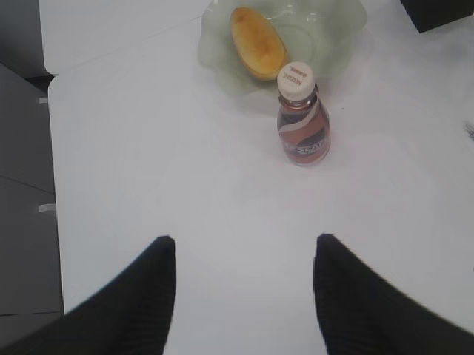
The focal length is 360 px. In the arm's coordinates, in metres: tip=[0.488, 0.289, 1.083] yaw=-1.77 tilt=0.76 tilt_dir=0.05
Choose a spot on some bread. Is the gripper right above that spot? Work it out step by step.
Bread: at (261, 48)
Spot straight below the gripper: (305, 291)
Gap right in the image ≈ -0.034 m
Gap up in the image ≈ 0.289 m
Image right, in the arm's axes = (cos(yaw), sin(yaw)) = (cos(-1.77), sin(-1.77)) = (-0.198, -0.980)
Image up, in the arm's axes = (-sin(yaw), cos(yaw)) = (0.980, -0.198)
Move = gap right × image right + gap up × image up = -0.034 × (-0.198, -0.980) + 0.289 × (0.980, -0.198) = (0.290, -0.024) m
New position = tip + move = (0.488, 0.289) + (0.290, -0.024) = (0.778, 0.265) m
Length of the move = √(0.290² + (-0.024)²) = 0.291 m
Lined up (within 0.02 m)? 0.291 ≥ 0.02, so no
